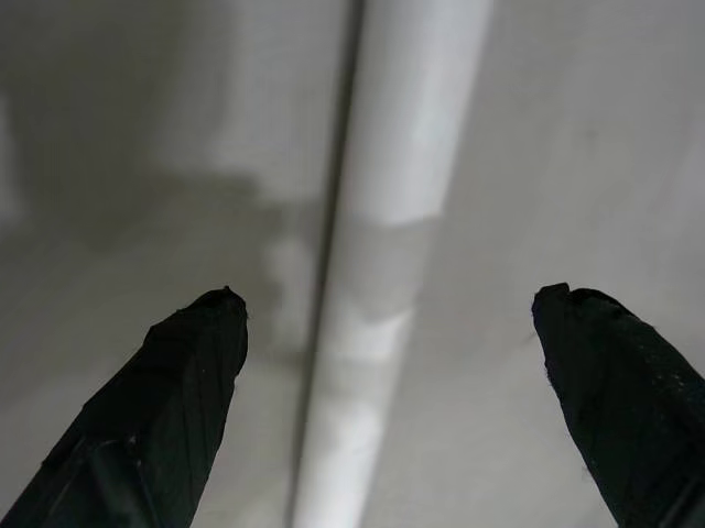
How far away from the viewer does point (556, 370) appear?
0.310 feet

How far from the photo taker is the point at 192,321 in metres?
0.085

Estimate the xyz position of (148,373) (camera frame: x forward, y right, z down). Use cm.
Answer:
(7.1, -3.1, 1.8)

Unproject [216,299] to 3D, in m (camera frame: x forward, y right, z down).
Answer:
(0.097, -0.028, 0.009)

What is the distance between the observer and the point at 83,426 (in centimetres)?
6.2

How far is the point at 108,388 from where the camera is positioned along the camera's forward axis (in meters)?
0.068

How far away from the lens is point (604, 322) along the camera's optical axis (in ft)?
0.266

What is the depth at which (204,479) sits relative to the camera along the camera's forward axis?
8.3cm

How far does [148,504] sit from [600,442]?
75mm

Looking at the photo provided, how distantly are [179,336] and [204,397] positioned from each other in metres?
0.012

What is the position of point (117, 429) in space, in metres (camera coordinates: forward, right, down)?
(0.061, -0.031, 0.023)

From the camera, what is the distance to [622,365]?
74mm

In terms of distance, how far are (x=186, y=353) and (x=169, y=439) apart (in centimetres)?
1.4

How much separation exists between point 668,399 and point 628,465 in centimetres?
1.4

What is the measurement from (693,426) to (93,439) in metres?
0.081

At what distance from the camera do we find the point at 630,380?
2.84 inches

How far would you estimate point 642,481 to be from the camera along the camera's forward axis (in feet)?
0.225
